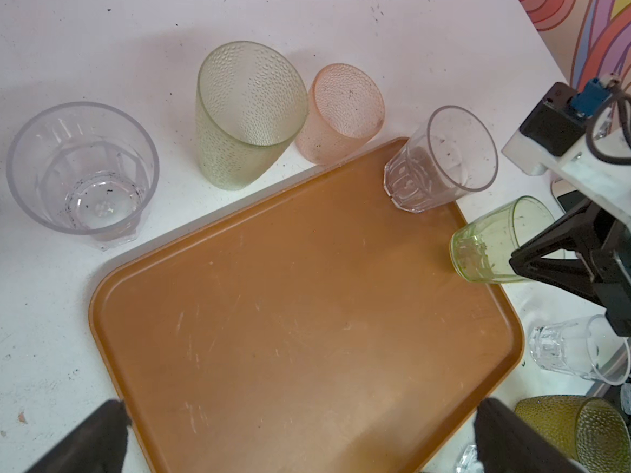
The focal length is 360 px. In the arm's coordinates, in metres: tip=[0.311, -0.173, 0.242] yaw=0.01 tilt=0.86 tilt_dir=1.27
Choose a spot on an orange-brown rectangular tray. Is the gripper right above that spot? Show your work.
Orange-brown rectangular tray: pixel (303, 349)
Spot straight below the gripper: (202, 379)
Error right in the image ≈ 0.087 m
Error up in the image ≈ 0.021 m
Image right, in the arm's axes = (cos(yaw), sin(yaw)) = (cos(0.01), sin(0.01)) = (1.000, 0.010)
Image up, in the arm's axes = (-sin(yaw), cos(yaw)) = (-0.010, 1.000)
Move = error right · image right + error up · image up = 0.087 · (1.000, 0.010) + 0.021 · (-0.010, 1.000) = (0.087, 0.022) m
Target = tip + move = (0.311, -0.173) + (0.087, 0.022) = (0.398, -0.151) m
Distance to move = √(0.087² + 0.022²) = 0.090 m
Lined up (within 0.02 m)? 0.090 ≥ 0.02, so no
